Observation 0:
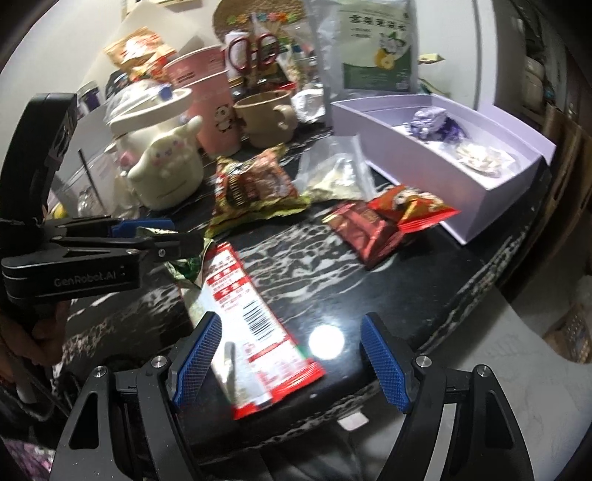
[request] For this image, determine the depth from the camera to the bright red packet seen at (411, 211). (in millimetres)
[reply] 144 millimeters
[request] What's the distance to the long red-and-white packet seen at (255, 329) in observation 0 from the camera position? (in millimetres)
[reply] 135 millimeters
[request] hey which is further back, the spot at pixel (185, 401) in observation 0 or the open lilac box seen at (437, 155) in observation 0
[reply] the open lilac box seen at (437, 155) in observation 0
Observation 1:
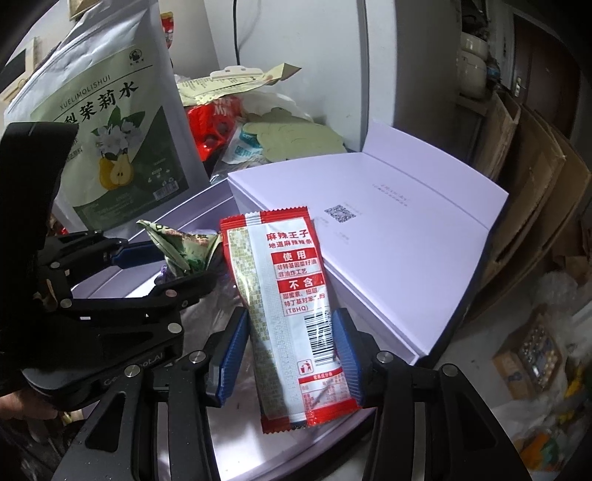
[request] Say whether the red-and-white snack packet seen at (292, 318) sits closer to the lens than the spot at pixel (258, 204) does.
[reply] yes
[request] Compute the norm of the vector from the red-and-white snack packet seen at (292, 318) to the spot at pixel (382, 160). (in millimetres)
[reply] 282 millimeters
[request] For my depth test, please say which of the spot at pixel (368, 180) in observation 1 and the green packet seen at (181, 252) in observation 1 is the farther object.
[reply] the spot at pixel (368, 180) in observation 1
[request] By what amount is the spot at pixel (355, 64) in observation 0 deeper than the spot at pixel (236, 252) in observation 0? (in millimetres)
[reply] 50 millimeters
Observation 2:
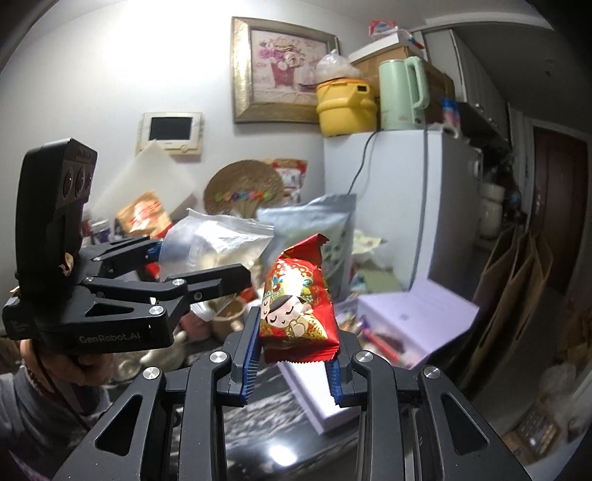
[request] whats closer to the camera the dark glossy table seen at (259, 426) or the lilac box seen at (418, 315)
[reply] the dark glossy table
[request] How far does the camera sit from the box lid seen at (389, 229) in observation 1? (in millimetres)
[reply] 166 millimeters
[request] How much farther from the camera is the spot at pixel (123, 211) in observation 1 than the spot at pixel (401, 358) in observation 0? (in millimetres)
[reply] 105 millimeters
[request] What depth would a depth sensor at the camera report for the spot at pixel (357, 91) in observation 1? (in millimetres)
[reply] 266 millimeters
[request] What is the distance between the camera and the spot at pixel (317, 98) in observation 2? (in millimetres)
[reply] 787 millimeters
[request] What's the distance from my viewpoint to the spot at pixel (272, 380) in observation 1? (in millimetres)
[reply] 100 millimeters
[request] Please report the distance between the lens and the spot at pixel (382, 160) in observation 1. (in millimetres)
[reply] 297 millimeters
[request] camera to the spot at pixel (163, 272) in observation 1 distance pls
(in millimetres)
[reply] 174 millimeters
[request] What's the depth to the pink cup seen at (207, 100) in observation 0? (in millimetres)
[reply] 241 millimeters
